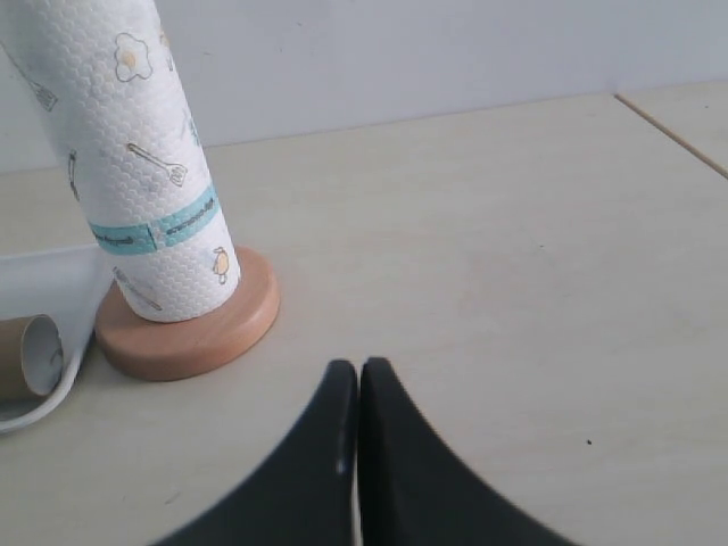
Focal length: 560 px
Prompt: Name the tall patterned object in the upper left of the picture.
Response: a paper towel roll

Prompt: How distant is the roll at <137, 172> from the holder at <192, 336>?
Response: 0.12 m

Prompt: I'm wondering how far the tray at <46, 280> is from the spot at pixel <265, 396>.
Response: 0.24 m

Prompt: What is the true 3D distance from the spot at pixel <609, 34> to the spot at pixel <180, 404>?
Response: 0.60 m

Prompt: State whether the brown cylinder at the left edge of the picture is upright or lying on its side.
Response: lying on its side

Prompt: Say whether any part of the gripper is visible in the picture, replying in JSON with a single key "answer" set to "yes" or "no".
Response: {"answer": "yes"}

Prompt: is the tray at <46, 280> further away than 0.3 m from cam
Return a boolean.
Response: true

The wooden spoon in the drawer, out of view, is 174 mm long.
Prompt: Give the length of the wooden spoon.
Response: 174 mm

